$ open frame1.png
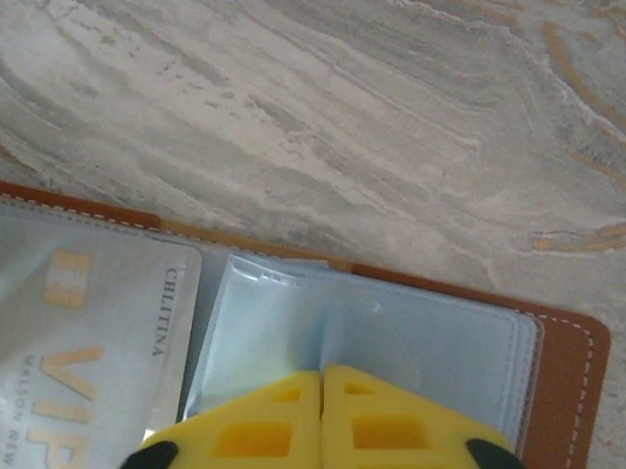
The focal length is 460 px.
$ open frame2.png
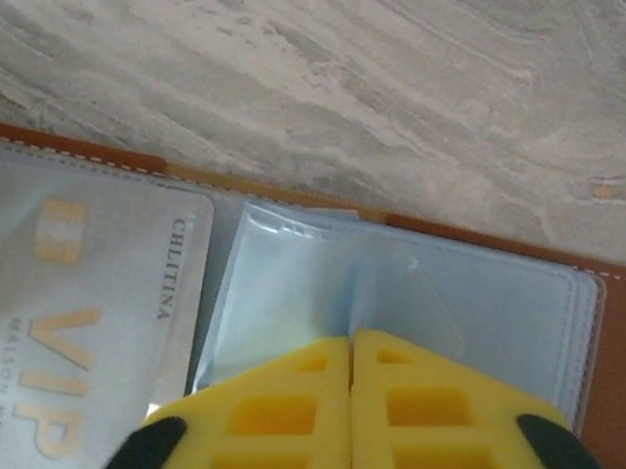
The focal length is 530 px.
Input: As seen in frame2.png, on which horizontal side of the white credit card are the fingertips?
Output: right
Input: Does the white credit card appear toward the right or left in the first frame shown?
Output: left
